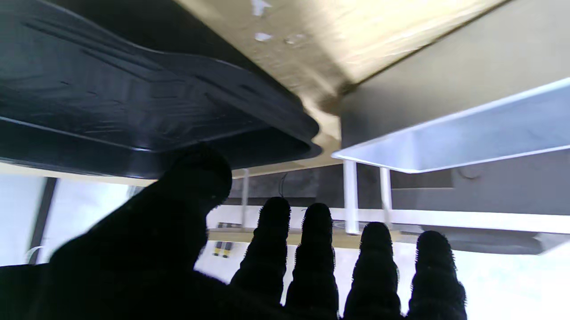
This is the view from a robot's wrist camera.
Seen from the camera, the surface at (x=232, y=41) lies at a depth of 0.19 metres.
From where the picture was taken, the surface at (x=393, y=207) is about 0.49 metres away.
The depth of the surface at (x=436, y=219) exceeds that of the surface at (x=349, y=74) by 0.21 metres.
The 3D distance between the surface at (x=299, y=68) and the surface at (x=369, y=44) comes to 0.06 metres.
